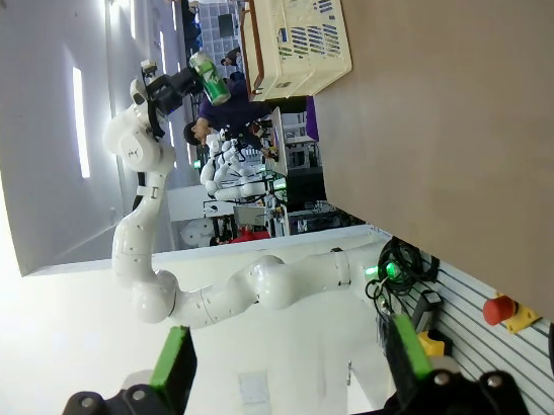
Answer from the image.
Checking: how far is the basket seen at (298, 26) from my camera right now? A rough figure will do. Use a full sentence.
The basket seen at (298, 26) lies at roughly 67 cm from the camera.

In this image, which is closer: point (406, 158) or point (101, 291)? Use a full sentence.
Comparing point (406, 158) with point (101, 291), the nearer to the camera is point (406, 158).

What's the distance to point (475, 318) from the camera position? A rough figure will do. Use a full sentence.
The distance from the camera to point (475, 318) is 55 cm.

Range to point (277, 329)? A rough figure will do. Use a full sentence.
The range from the camera to point (277, 329) is 108 cm.

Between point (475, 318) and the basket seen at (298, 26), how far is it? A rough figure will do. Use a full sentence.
The direct distance between the basket seen at (298, 26) and point (475, 318) works out to 63 cm.

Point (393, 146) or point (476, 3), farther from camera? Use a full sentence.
Depth comparison of point (393, 146) and point (476, 3): the farther is point (393, 146).

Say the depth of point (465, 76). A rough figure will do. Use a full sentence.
The depth of point (465, 76) is 40 cm.

